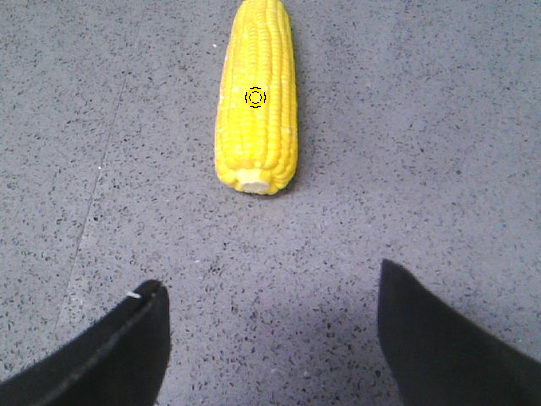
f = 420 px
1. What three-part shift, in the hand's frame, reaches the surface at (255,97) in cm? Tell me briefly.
Roughly 1.2 cm left, 3.7 cm up and 15.7 cm forward.
